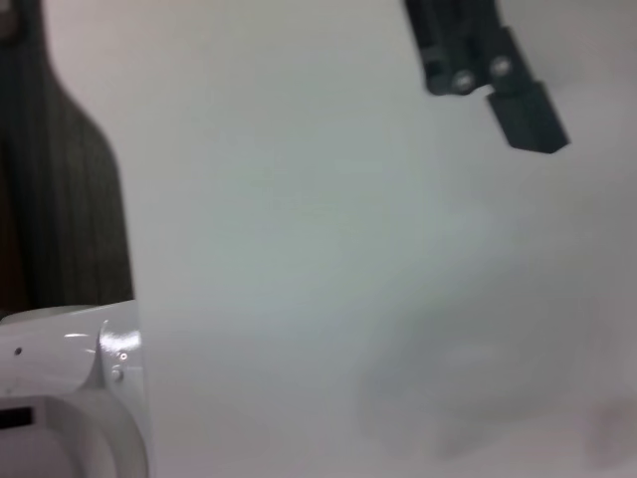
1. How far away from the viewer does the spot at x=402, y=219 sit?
~0.227 meters
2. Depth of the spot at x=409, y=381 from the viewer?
~0.216 meters
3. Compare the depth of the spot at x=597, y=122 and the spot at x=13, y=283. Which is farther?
the spot at x=13, y=283
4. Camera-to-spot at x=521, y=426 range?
~0.210 meters
